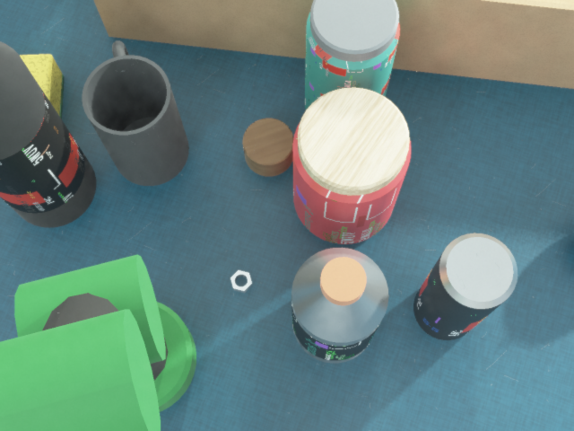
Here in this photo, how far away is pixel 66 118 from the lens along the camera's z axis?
2.359ft

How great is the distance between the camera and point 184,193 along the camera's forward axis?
695mm

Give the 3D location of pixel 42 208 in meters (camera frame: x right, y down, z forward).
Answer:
(-0.198, -0.005, 0.641)

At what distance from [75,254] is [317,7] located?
0.962ft

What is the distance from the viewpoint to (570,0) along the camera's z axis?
749 millimetres

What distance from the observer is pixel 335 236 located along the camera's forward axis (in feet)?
2.146

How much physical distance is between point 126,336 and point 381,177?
0.248 m

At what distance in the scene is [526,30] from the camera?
0.646m

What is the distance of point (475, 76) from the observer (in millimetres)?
726

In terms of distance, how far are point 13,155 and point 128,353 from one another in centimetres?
23.7

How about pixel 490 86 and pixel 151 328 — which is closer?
pixel 151 328

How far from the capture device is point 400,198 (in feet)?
2.266

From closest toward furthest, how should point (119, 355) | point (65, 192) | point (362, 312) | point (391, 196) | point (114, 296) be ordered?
point (119, 355) → point (114, 296) → point (362, 312) → point (391, 196) → point (65, 192)

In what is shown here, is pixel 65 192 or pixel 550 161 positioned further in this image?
pixel 550 161

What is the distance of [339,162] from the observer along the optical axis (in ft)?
1.842

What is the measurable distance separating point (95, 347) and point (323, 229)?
1.012 ft

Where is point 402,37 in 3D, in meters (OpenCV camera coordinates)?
(0.099, -0.153, 0.679)

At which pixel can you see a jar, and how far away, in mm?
(349, 164), 561 mm
